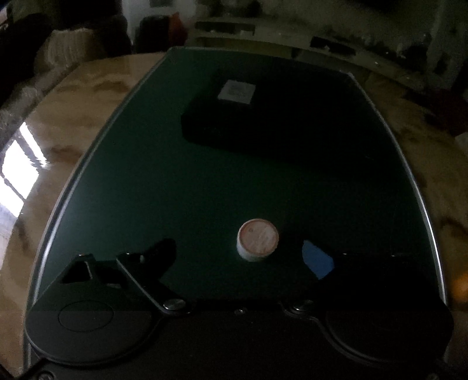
depth of the dark green mat at <175, 181>
(Unit: mm) 267 millimeters
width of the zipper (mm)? I'd need a view that shows the zipper, and this one doesn't.
is there a pinkish round lid here
Yes or no? Yes
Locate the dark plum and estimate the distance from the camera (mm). I don't see a dark plum.
